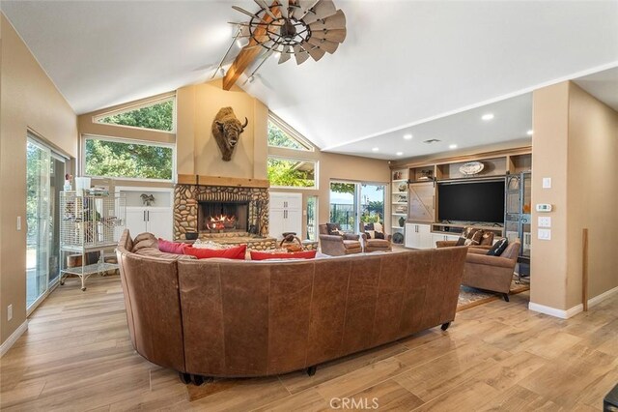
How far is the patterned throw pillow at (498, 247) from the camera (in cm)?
424.8
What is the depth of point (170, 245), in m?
2.830
